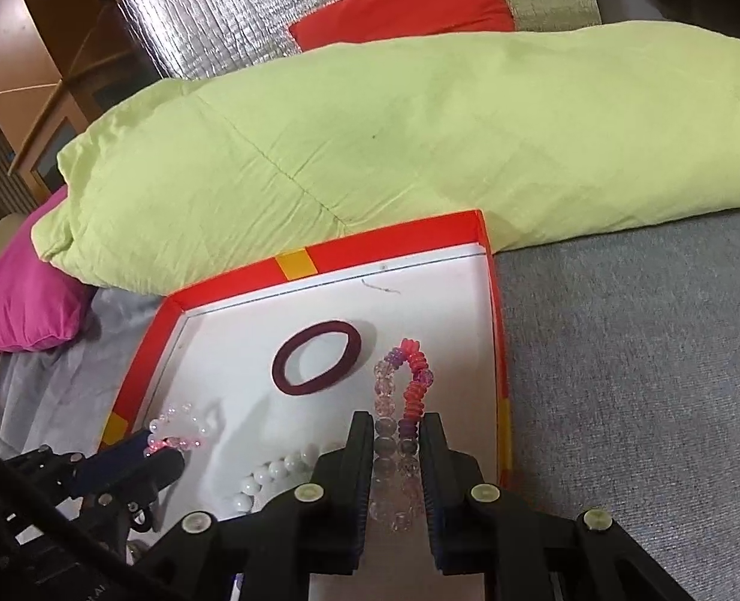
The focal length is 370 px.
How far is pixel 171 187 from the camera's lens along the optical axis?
0.245 metres

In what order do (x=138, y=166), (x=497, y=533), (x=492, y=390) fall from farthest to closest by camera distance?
(x=138, y=166)
(x=492, y=390)
(x=497, y=533)

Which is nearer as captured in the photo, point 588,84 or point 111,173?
point 588,84

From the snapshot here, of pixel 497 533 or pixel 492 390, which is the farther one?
pixel 492 390

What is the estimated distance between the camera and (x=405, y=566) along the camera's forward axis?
109mm

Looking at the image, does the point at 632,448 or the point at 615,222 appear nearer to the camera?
the point at 632,448

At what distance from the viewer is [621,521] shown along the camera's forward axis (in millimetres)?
92

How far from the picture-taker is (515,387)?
0.149m

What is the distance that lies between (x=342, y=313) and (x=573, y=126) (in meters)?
0.169

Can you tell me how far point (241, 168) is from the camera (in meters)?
0.228

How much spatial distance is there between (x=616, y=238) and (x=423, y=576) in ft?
0.667

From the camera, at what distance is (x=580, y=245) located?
189 mm

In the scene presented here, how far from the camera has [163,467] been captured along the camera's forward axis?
5.60 inches

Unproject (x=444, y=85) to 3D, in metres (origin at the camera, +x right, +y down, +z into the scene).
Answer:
(0.041, -0.126, 0.186)

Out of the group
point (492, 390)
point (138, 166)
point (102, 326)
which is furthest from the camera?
point (102, 326)

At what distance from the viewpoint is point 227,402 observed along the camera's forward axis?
8.21 inches

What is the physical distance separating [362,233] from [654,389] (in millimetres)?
176

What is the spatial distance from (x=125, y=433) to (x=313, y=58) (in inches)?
12.37

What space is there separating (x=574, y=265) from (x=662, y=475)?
0.122m

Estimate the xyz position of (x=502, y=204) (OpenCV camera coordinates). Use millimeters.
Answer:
(72, -54, 190)

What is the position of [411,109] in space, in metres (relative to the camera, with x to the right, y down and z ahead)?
(0.022, -0.111, 0.193)

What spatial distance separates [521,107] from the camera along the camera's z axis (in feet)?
0.552

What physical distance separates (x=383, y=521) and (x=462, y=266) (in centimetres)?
14.3
